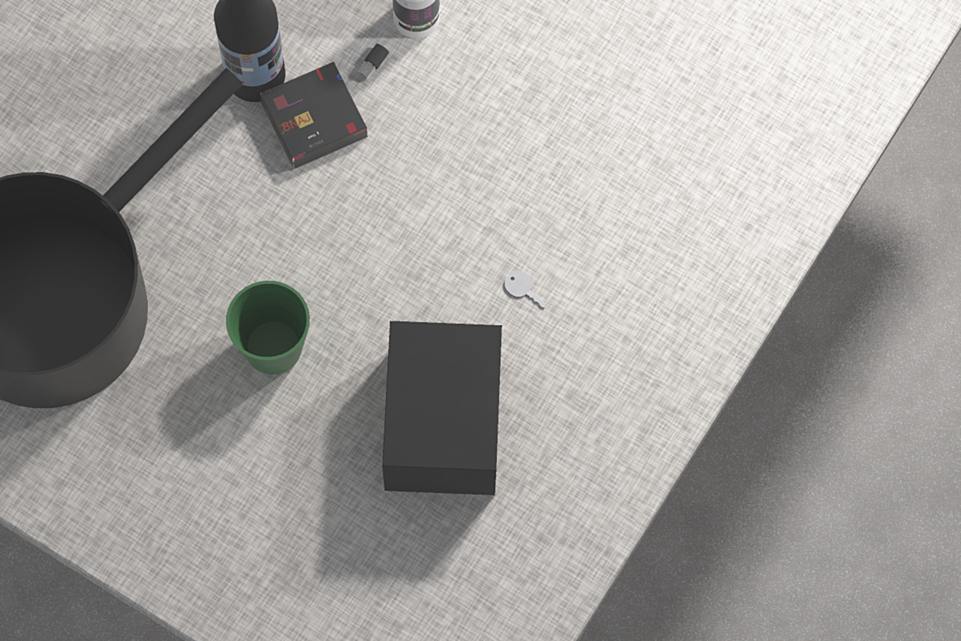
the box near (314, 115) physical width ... 0.08 m.
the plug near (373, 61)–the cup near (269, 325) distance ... 0.29 m.
